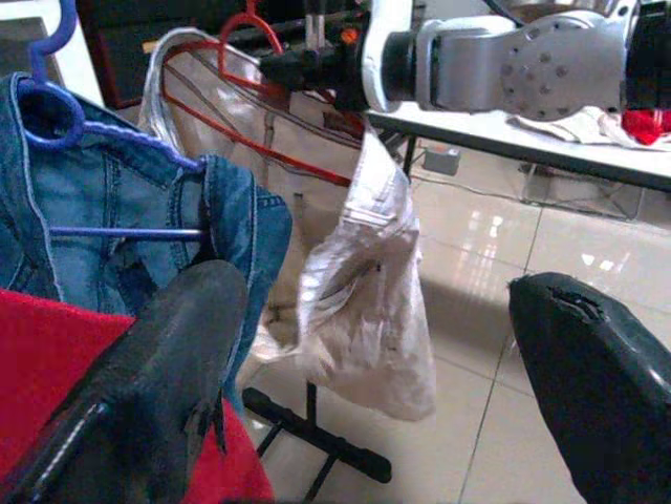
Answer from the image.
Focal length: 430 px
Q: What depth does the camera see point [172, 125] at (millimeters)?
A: 398 millimeters
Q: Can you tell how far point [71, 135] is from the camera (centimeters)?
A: 25.4 centimeters
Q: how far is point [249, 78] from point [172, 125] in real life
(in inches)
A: 3.5 inches
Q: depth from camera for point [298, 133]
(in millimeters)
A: 371 millimeters
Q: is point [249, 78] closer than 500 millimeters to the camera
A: yes
